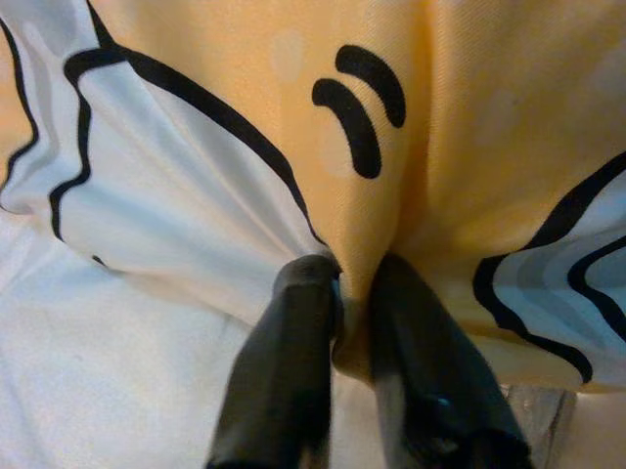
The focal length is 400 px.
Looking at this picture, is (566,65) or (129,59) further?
(129,59)

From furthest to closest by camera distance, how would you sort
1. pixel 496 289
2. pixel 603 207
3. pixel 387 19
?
pixel 496 289, pixel 603 207, pixel 387 19

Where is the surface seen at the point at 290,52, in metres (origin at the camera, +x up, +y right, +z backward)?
(0.035, -0.005, -0.075)

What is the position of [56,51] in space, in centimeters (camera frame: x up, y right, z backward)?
(5.0, -7.0, -10.5)

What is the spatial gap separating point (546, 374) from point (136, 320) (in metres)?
0.127

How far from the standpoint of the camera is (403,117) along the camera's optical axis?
6.6cm

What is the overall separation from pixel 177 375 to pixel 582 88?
0.130m

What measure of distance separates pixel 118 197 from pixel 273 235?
0.054 meters

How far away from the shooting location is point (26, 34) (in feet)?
0.347

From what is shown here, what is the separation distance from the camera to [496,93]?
0.066 meters

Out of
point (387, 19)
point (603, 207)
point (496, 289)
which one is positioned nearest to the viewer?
point (387, 19)

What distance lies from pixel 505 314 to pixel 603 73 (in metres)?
0.061

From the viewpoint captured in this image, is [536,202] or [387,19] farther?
[536,202]

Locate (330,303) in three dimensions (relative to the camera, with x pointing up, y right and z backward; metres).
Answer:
(-0.012, 0.002, -0.072)

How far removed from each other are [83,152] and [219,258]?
0.053 meters

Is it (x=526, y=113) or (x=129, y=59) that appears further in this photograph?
(x=129, y=59)

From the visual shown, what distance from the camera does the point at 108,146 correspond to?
113 millimetres

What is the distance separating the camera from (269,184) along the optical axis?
0.321 feet

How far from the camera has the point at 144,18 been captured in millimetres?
89

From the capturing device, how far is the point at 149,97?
10.1 centimetres

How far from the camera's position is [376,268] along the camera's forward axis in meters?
0.079

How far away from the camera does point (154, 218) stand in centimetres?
11.8

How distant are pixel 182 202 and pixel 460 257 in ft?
0.249
